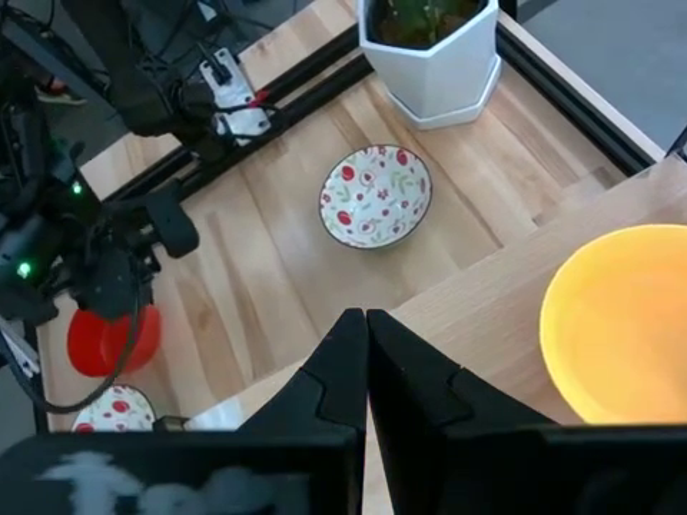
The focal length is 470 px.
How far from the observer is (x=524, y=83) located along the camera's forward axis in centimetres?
53.1

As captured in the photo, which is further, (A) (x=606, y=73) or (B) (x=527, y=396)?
(A) (x=606, y=73)

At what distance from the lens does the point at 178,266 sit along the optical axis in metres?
0.604

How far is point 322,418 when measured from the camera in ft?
0.198

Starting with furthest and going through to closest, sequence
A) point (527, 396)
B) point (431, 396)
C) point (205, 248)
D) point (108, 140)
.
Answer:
point (108, 140)
point (205, 248)
point (527, 396)
point (431, 396)

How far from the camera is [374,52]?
0.456 metres

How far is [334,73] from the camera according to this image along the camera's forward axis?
0.603 meters

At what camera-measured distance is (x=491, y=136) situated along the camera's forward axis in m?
0.523

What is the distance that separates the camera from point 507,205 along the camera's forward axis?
490 millimetres

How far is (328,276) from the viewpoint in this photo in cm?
52.7

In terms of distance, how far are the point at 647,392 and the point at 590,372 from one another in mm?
30

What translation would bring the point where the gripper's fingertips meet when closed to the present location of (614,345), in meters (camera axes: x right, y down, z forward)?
(0.151, 0.033, 0.165)

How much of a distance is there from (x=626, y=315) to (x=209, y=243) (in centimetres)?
47.1

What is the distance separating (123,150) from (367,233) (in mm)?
443

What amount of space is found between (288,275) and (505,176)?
0.865 ft

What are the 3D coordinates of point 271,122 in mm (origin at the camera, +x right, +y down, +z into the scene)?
(-96, -179, 615)

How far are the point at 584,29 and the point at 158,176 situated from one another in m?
1.495

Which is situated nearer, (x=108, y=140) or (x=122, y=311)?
(x=122, y=311)

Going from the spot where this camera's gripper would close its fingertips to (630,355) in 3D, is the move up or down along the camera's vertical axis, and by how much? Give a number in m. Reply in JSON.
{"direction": "down", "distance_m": 0.038}

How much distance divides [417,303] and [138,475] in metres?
0.308

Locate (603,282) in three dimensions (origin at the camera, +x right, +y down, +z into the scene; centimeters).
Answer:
(15.0, 1.4, 27.3)

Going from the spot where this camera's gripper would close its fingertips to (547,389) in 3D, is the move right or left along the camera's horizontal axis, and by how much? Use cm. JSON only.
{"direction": "right", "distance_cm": 11.7}

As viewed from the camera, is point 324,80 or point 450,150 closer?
point 450,150

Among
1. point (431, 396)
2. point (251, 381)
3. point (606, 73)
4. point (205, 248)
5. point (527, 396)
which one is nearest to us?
point (431, 396)

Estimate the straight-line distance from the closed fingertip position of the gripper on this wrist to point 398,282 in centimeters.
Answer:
39.3

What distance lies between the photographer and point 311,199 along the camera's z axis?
57.0 centimetres

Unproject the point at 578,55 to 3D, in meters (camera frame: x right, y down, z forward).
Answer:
(0.750, -0.646, 1.495)
